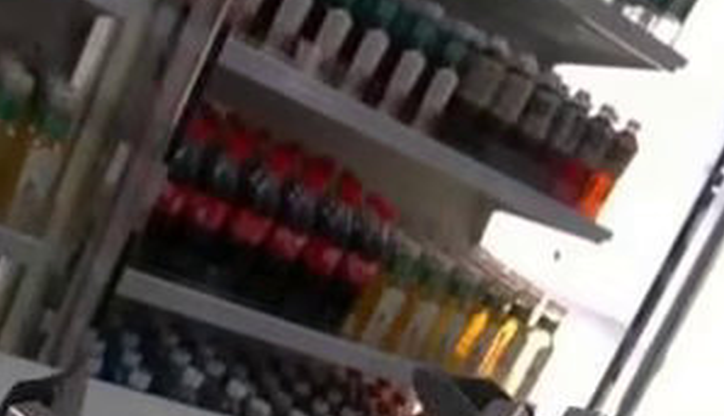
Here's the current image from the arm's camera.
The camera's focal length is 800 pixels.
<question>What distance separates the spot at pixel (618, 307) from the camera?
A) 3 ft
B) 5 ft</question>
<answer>B</answer>
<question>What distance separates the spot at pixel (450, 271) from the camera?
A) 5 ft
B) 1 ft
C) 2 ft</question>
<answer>A</answer>
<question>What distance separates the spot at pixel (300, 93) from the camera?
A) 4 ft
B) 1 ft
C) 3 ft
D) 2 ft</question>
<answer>A</answer>
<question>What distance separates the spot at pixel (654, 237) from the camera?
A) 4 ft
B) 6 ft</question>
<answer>B</answer>
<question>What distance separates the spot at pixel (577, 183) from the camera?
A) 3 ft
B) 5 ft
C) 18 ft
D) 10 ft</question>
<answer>B</answer>
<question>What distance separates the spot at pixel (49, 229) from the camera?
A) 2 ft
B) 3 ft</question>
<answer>B</answer>
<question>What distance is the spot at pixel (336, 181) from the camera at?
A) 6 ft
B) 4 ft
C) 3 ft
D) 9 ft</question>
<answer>B</answer>
